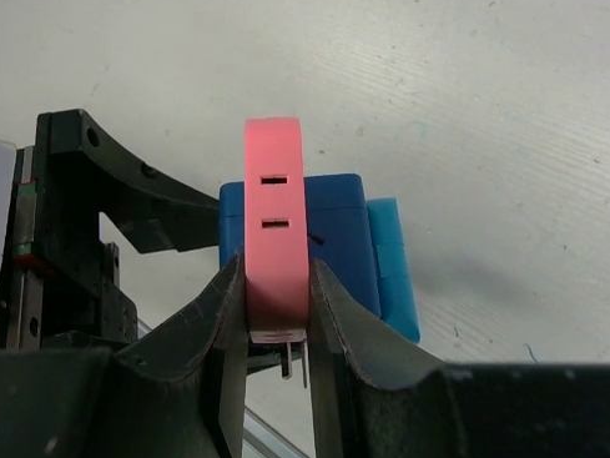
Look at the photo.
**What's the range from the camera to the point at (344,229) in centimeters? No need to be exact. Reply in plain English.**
The camera is 18 centimeters from the point at (344,229).

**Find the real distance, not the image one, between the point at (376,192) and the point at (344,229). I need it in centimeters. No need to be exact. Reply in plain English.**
Straight line: 14 centimeters.

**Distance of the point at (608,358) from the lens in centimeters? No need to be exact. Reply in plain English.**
26 centimeters or so.

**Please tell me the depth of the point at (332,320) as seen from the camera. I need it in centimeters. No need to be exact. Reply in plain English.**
About 10 centimeters.

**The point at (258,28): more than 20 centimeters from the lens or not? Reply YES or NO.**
YES

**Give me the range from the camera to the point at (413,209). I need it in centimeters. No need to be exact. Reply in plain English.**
I'd say 30 centimeters.

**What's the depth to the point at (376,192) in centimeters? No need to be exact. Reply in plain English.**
About 31 centimeters from the camera.

